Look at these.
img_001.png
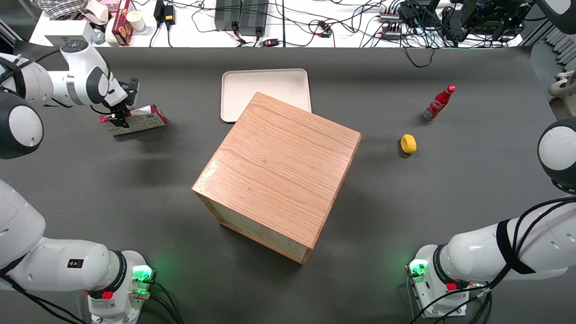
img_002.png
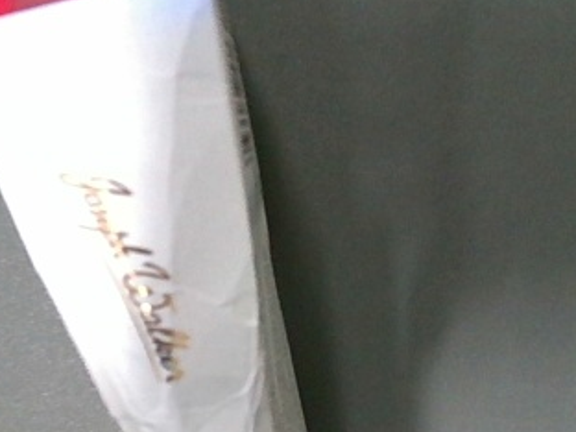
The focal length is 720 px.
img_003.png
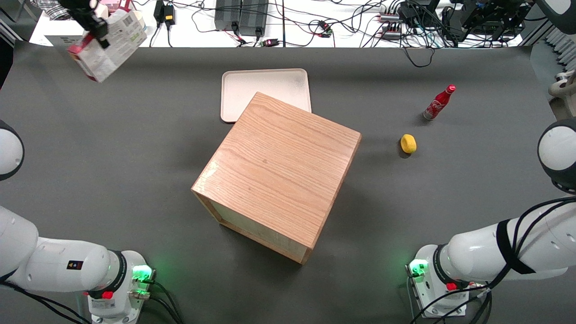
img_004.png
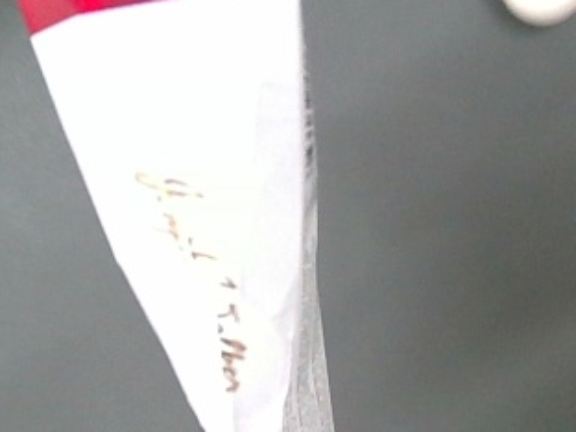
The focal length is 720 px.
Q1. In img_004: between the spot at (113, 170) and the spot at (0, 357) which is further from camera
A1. The spot at (0, 357)

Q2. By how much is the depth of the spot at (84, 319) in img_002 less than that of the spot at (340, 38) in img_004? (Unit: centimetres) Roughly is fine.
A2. 45 centimetres

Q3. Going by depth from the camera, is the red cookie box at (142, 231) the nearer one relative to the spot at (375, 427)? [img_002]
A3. Yep

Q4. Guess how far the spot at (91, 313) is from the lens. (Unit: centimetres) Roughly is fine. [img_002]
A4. 10 centimetres

